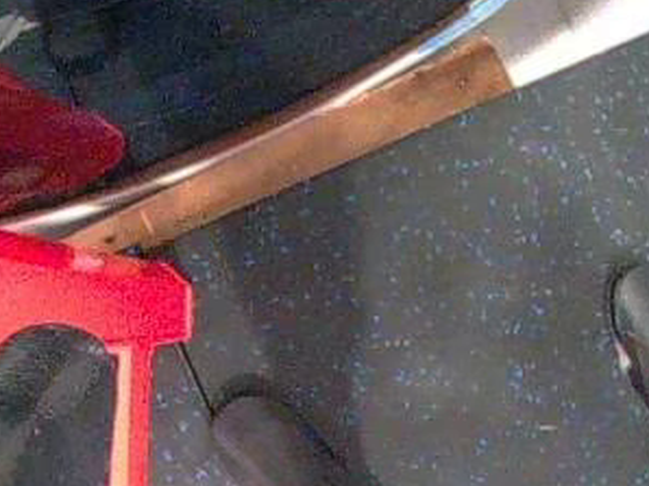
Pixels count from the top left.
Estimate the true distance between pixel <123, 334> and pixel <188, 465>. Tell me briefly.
roughly 19.6cm

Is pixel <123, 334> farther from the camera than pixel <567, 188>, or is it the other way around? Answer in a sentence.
Pixel <567, 188> is farther.

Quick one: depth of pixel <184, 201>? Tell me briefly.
75.7cm, roughly.

